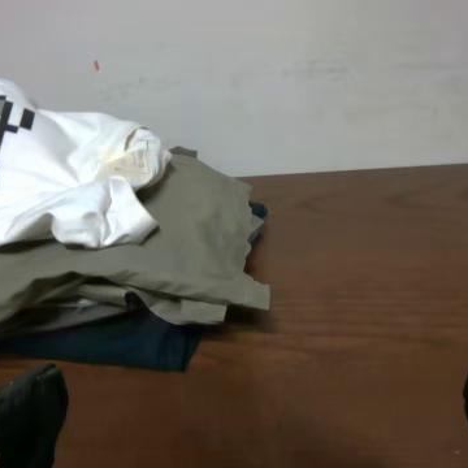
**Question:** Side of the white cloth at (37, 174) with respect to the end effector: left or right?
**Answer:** left

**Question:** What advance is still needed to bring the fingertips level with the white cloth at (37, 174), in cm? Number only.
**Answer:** 26.6

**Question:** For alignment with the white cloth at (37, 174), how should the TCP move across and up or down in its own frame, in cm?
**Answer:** left: 19.2, down: 3.8

